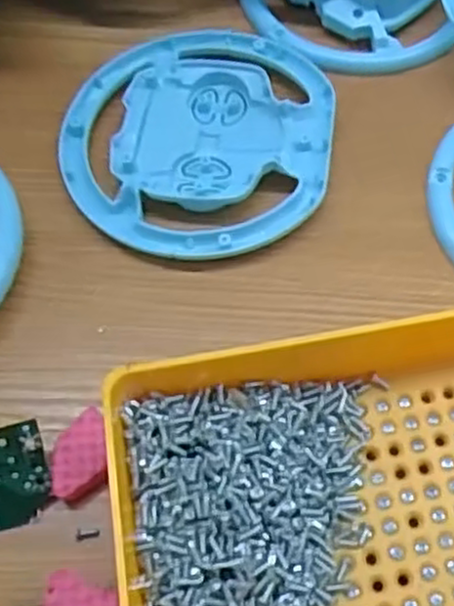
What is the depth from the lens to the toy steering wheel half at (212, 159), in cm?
28.0
